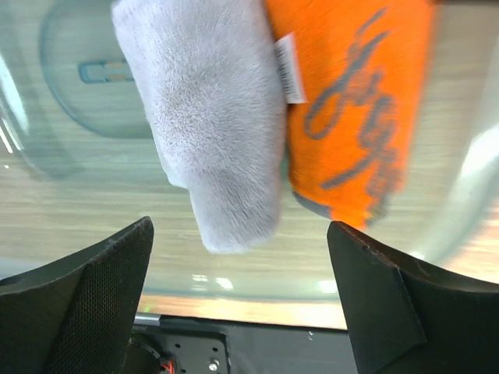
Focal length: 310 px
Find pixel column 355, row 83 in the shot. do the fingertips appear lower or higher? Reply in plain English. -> The fingertips are lower in the shot.
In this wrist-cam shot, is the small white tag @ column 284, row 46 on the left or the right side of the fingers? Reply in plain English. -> The side of the gripper that the small white tag @ column 284, row 46 is on is the right.
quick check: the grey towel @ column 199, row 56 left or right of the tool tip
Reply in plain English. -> Relative to the gripper, the grey towel @ column 199, row 56 is on the left.
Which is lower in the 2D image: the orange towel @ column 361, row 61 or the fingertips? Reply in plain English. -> In the 2D image, the fingertips appear lower than the orange towel @ column 361, row 61.
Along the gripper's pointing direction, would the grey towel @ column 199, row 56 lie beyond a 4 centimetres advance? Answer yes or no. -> Yes.
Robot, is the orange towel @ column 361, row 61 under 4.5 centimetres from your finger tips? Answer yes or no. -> No.
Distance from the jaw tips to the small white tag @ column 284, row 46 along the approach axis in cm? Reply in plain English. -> For the fingertips to be even with the small white tag @ column 284, row 46, the arm must advance 6.1 centimetres.
